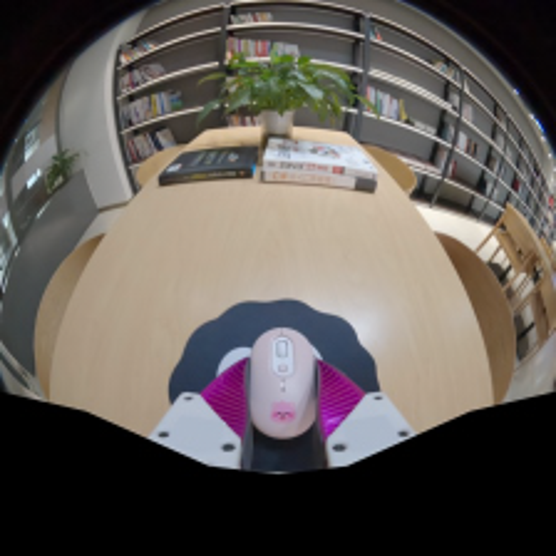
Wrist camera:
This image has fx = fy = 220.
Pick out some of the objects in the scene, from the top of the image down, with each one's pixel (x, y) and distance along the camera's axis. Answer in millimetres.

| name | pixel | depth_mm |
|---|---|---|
| white book | [165, 137] | 1547 |
| white book | [341, 160] | 444 |
| black book | [227, 162] | 467 |
| wooden chair | [150, 167] | 665 |
| wooden chair | [398, 170] | 724 |
| white book | [269, 174] | 438 |

